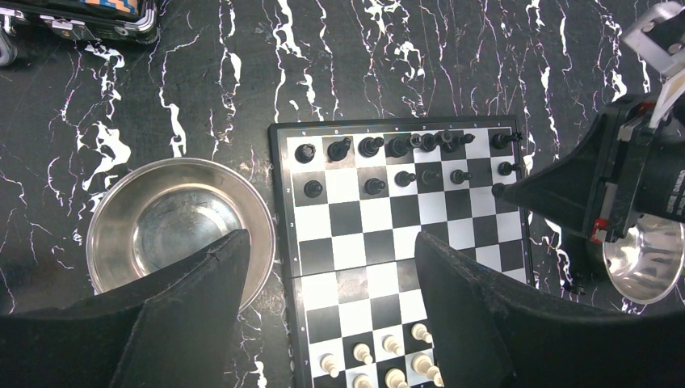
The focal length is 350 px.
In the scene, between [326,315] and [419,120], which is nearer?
[326,315]

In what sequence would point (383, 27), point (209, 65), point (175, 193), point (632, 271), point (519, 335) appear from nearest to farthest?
point (519, 335) → point (175, 193) → point (209, 65) → point (383, 27) → point (632, 271)

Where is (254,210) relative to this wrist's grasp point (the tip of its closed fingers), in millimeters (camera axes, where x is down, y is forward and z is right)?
(-6, 153, -68)

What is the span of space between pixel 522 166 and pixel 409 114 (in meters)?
0.15

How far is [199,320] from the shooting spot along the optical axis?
95 millimetres

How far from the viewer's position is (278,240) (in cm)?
32.7

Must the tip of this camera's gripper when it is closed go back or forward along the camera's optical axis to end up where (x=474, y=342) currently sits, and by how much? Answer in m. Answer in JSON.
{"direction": "back", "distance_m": 0.062}

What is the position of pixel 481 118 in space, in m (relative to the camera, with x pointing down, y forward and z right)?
(-0.088, 0.386, 0.161)

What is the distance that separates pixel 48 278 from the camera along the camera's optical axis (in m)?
0.28

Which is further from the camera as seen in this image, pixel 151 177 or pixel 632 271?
pixel 632 271

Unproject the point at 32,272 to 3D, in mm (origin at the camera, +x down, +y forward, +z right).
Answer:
(60, 279, -244)

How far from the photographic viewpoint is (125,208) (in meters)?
0.28

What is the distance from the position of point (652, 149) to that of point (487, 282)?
225 mm

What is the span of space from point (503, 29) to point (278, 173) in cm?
32.5

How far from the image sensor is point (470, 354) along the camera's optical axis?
9.0cm

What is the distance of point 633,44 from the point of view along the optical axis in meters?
0.22

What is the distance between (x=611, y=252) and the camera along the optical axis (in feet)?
1.48

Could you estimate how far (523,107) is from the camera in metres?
0.42

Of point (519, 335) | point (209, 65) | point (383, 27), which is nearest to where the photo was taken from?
point (519, 335)

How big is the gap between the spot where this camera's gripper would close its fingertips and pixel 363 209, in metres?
0.20

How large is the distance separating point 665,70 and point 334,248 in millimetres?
267

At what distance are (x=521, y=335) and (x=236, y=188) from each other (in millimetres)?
264

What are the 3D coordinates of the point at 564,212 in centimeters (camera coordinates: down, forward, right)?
(1.2, 29.1, 19.1)

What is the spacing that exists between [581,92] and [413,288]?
1.124 feet

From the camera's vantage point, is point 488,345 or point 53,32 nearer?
point 488,345

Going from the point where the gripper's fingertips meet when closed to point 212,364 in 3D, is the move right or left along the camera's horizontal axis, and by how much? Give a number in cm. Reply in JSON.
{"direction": "left", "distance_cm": 3.6}

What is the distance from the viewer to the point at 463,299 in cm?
9.4
